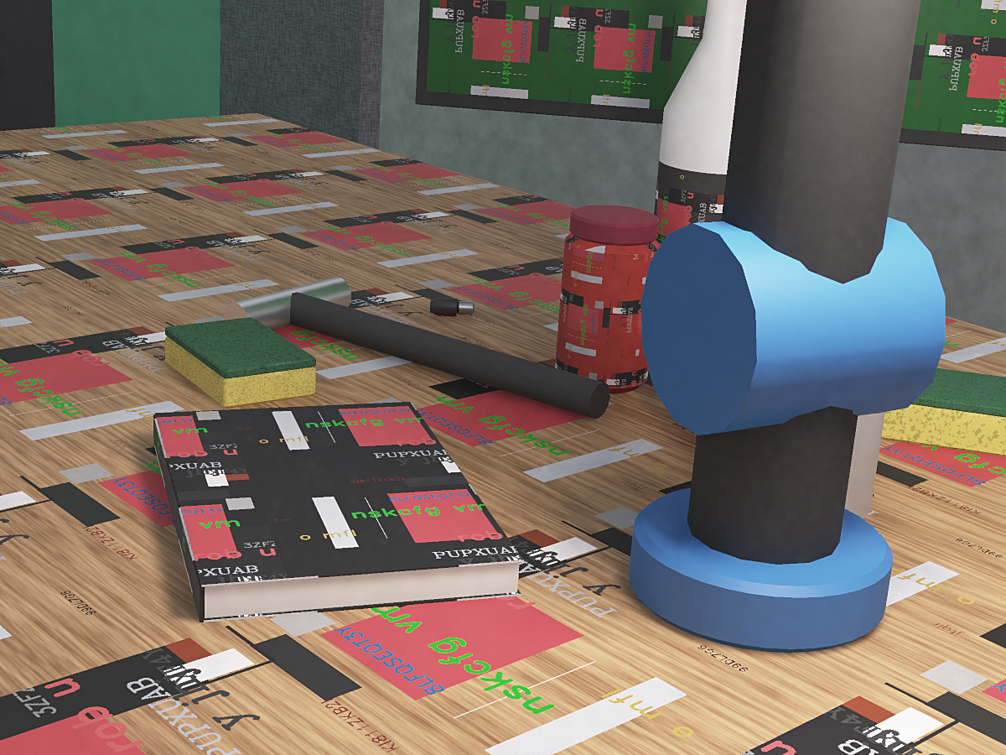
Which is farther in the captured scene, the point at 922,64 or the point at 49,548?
the point at 922,64

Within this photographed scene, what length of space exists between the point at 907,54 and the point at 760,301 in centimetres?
12.8

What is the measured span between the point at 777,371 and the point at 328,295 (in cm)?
57.1

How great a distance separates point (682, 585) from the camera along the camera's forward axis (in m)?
0.746

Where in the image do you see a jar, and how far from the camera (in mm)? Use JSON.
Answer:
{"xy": [605, 294], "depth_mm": 1054}

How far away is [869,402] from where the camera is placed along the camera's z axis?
29.21 inches

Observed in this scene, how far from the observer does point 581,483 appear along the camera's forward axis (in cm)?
92.6

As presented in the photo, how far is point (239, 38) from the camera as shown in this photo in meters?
3.559

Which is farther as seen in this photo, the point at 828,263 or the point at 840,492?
the point at 840,492

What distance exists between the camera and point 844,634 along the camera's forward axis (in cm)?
74.6

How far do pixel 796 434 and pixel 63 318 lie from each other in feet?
2.112

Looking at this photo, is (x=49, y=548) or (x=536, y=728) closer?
(x=536, y=728)

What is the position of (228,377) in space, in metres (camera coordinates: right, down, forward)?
(-0.176, 0.000, 1.001)

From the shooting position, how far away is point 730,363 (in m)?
0.707

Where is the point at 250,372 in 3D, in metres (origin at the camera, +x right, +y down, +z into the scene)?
(-0.163, -0.003, 1.008)

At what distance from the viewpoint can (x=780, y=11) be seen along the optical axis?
26.76 inches

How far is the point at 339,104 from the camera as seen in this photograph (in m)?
3.312

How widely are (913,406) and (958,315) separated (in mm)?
2571

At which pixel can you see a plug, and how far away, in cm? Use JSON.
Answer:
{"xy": [451, 307], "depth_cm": 122.8}
